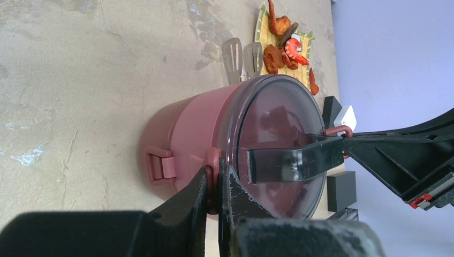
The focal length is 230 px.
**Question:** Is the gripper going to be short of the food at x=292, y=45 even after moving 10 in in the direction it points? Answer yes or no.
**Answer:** Yes.

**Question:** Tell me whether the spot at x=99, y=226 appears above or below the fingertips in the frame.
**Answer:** Below.

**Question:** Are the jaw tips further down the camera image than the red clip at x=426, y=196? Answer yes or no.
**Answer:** No.

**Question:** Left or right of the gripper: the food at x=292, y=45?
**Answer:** right

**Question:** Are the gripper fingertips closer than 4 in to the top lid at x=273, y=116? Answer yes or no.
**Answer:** Yes.

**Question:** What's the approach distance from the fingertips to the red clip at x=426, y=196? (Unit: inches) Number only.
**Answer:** 0.7

